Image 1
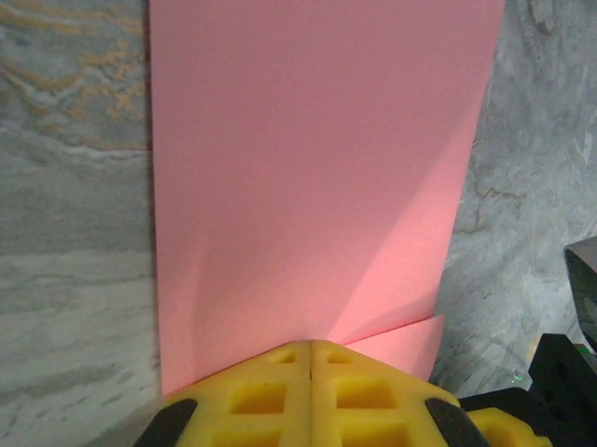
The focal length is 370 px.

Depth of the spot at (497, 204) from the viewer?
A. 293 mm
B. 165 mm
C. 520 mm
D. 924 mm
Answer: B
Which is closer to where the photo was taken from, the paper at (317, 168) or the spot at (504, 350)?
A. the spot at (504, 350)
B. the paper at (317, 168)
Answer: B
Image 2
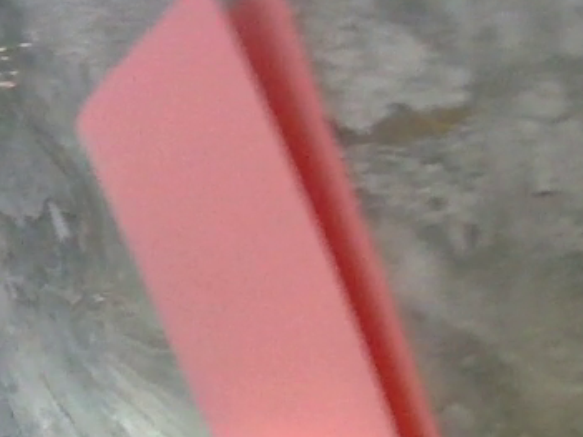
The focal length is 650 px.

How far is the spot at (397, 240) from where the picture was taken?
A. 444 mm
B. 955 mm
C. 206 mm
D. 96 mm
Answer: D
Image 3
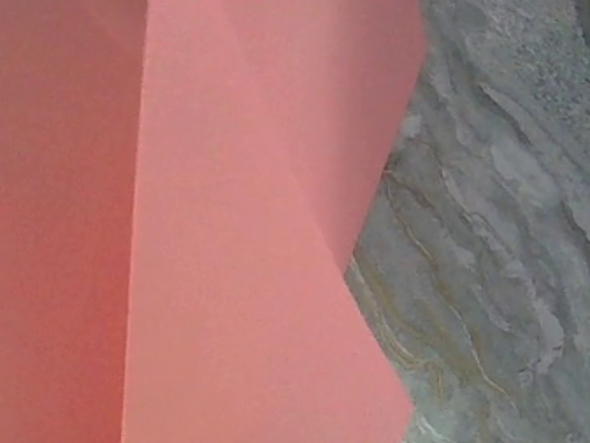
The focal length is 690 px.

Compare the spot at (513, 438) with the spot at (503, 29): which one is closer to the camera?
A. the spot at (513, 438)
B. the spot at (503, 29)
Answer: A
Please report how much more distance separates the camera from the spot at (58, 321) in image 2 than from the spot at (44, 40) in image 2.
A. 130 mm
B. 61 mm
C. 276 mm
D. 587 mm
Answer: A
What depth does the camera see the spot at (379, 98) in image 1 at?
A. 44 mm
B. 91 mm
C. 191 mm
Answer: B
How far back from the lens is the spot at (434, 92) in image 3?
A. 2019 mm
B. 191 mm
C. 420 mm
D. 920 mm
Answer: B
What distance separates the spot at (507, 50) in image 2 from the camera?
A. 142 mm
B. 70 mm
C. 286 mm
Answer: B
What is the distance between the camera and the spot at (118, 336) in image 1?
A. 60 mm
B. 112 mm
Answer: A
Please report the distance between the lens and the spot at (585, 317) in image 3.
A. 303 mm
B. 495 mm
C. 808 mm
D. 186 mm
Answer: D
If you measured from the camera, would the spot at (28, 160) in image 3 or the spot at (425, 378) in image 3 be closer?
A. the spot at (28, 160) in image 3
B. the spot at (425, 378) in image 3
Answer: A
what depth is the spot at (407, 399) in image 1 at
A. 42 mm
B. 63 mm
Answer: B
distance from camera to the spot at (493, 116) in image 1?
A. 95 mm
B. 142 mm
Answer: B
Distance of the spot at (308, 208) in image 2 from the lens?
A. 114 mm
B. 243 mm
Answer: A
